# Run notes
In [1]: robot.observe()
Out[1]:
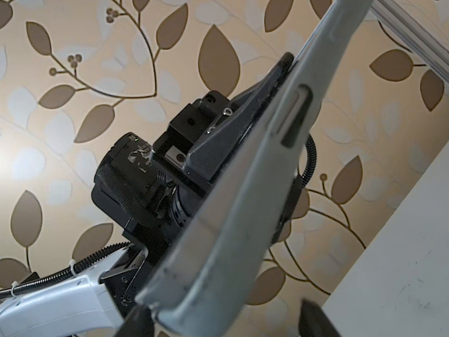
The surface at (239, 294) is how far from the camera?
about 7.6 centimetres

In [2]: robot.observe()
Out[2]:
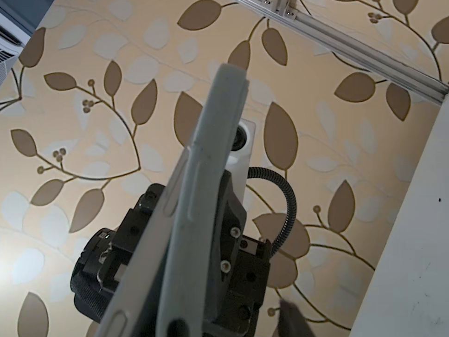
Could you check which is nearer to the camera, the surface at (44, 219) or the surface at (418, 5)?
the surface at (418, 5)

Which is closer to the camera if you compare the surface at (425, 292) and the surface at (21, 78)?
the surface at (425, 292)

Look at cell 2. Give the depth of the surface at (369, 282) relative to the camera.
about 69.8 centimetres

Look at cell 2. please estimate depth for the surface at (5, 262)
about 70.1 centimetres

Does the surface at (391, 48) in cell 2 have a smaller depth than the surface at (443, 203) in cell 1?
no

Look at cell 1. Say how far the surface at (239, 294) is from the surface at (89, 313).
about 32.7 centimetres

